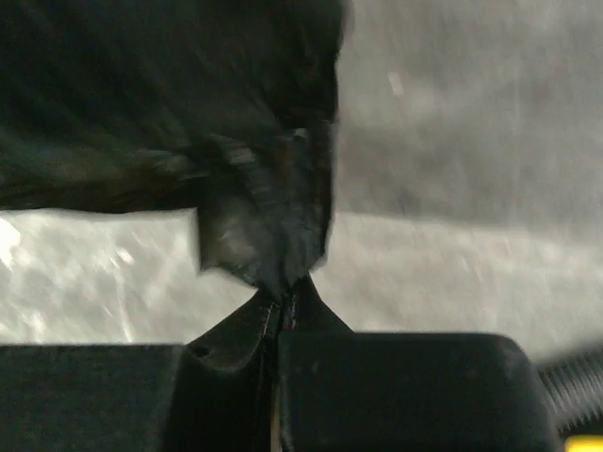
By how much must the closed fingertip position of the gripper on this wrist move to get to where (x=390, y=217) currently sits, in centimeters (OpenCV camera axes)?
(4.7, -2.2, 4.7)

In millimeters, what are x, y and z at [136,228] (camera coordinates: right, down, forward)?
(-94, 1, 232)

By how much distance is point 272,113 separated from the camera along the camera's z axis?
0.196m

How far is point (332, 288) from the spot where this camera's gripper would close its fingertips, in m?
0.073

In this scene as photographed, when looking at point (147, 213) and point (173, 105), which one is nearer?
point (173, 105)

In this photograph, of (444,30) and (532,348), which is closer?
(444,30)

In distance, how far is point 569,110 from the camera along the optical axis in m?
0.162

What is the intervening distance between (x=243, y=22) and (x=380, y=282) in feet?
0.461

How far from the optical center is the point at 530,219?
0.596ft

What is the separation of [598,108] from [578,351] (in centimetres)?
11.8

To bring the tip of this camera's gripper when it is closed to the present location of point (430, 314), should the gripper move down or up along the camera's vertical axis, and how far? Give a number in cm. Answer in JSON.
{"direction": "down", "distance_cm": 2.8}

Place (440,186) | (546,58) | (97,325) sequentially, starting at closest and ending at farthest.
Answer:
1. (546,58)
2. (440,186)
3. (97,325)

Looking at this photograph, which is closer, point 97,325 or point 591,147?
point 591,147

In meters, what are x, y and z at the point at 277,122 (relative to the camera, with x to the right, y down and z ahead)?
(-0.012, -0.050, 0.197)

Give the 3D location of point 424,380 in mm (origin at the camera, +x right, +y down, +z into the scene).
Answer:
(9, 12, 31)

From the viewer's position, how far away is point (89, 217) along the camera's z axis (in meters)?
0.237

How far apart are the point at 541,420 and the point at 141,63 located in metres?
0.218

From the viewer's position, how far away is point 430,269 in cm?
20.2

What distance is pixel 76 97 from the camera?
0.212 m

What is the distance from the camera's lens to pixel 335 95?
7.23 inches

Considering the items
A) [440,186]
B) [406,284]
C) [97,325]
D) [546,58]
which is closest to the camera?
[546,58]

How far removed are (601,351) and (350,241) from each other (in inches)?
5.25

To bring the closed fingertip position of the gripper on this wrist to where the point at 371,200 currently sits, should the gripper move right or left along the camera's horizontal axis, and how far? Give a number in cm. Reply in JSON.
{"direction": "right", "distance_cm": 3.7}

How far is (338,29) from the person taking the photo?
171mm

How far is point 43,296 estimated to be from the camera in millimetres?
271

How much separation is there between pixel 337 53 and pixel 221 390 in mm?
162

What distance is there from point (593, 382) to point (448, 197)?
11.4cm
